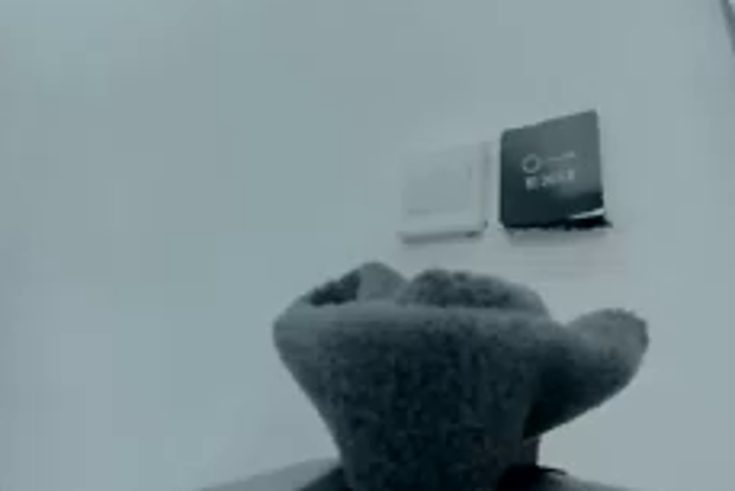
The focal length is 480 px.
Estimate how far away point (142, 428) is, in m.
0.602
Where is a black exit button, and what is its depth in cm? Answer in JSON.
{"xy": [553, 171], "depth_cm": 36.0}
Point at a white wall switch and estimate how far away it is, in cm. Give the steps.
Pixel: (444, 194)
Edges: (447, 149), (447, 239)
Apparent span = 239 - 149 = 90 px
True span ≈ 8.1 cm
Distance = focal length × true span / apparent span = 480 × 8.1 / 90 = 43.2 cm
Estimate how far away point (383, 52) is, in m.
0.530
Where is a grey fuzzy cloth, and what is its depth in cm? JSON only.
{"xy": [444, 370], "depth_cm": 7.6}
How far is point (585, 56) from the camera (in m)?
0.376
